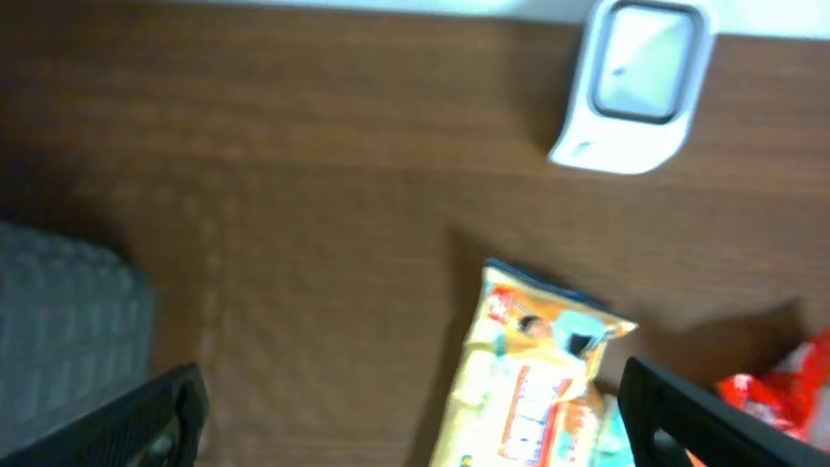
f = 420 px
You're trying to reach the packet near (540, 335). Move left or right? right
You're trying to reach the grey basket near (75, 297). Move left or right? left
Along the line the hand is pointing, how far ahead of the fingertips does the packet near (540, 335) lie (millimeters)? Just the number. 190
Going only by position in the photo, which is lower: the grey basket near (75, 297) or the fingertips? the fingertips
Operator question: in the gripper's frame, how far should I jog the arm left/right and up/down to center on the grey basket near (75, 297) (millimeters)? left: 212, then down: 77
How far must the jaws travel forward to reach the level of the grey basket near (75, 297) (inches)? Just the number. 5.7
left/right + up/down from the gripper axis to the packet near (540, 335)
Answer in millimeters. right: 96, then down: 143
